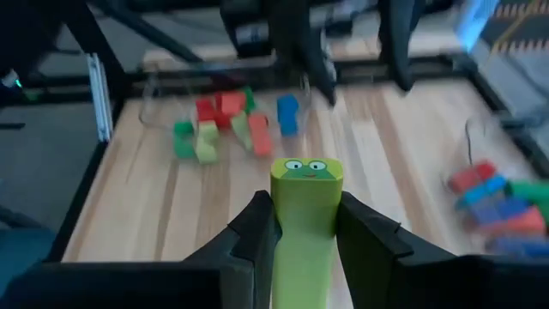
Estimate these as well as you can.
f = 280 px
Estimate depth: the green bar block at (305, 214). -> approximately 9.5 cm
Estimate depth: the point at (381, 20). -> approximately 20.0 cm
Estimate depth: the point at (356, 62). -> approximately 61.8 cm
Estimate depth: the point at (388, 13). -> approximately 19.2 cm
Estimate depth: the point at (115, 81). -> approximately 54.2 cm
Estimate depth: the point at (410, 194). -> approximately 42.9 cm
